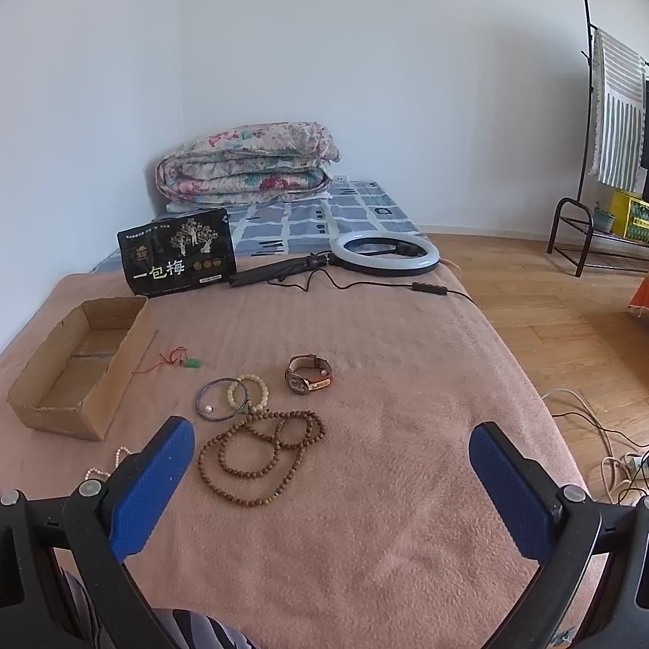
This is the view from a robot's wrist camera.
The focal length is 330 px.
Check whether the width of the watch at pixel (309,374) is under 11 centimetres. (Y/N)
Y.
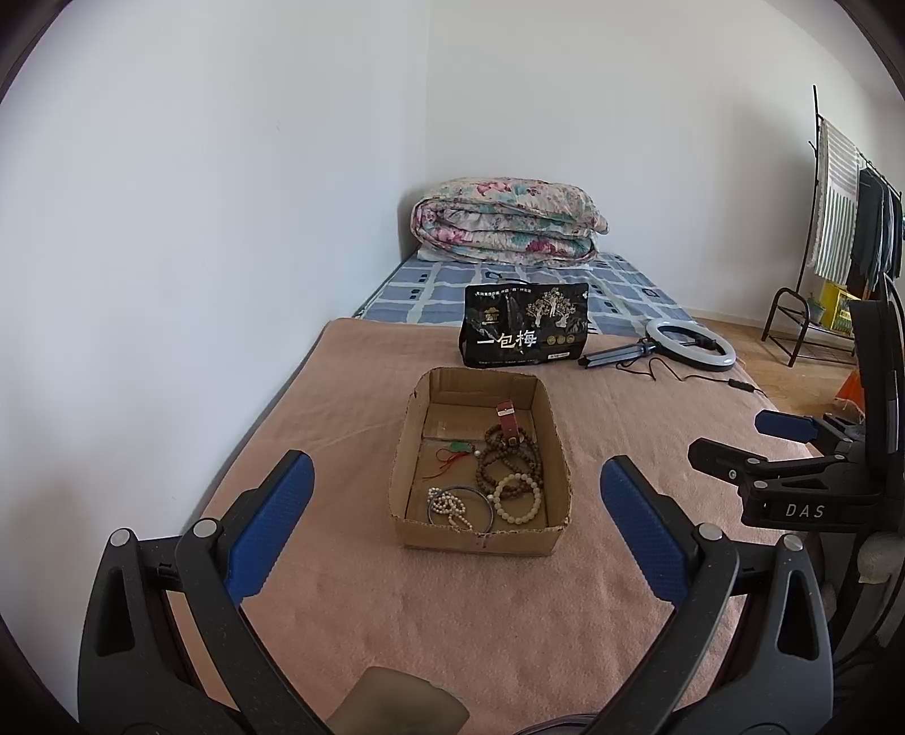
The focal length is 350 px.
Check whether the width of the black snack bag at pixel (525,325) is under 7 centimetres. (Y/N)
N.
